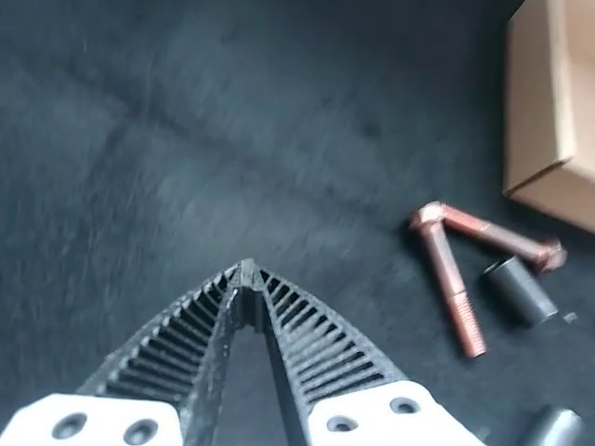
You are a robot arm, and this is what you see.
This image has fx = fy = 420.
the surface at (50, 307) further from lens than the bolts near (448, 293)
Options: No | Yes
No
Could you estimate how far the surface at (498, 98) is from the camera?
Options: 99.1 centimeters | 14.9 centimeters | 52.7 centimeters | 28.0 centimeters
28.0 centimeters
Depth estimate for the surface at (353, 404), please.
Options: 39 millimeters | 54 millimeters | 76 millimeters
76 millimeters
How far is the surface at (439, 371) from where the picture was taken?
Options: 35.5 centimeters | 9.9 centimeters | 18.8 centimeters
18.8 centimeters
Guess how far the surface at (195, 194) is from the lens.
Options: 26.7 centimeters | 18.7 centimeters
18.7 centimeters
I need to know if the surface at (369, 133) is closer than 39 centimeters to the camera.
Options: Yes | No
Yes
